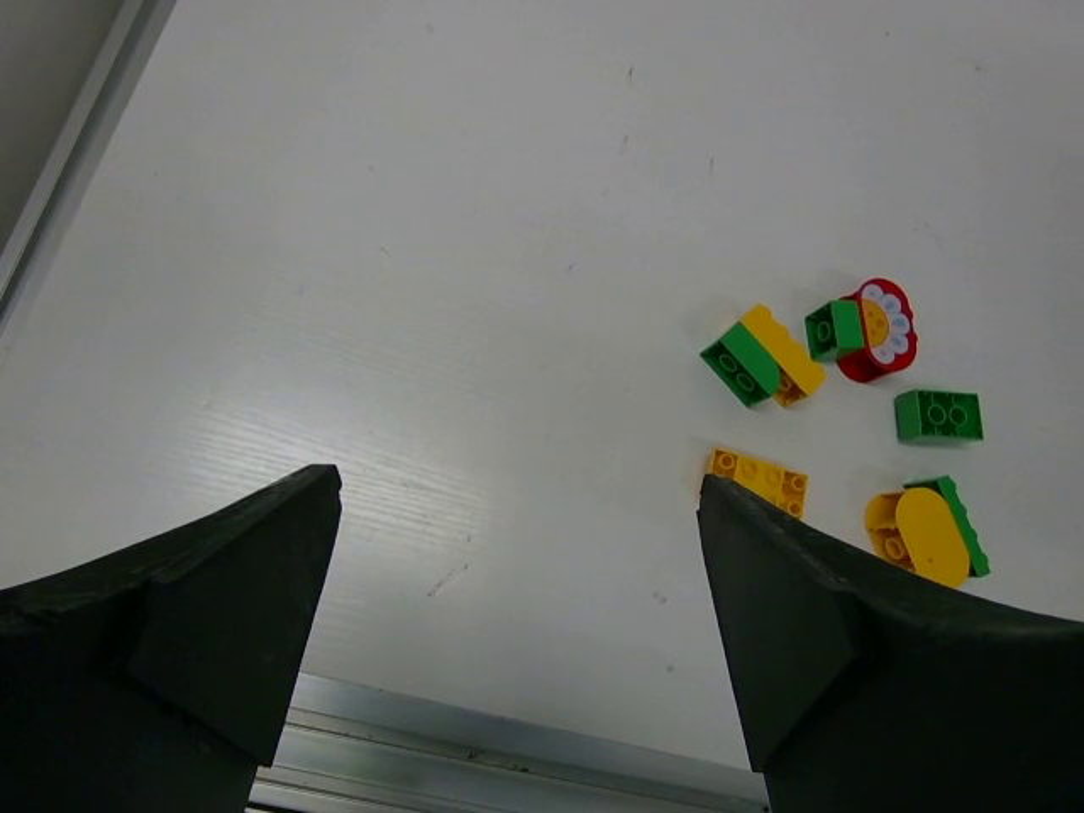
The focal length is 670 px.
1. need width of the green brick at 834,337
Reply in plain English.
A gripper closing on the green brick at 834,337 needs an opening of about 3.6cm.
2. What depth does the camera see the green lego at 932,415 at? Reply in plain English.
The camera is separated from the green lego at 932,415 by 43.6cm.
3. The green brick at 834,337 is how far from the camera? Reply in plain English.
The distance between the lens and the green brick at 834,337 is 42.2cm.
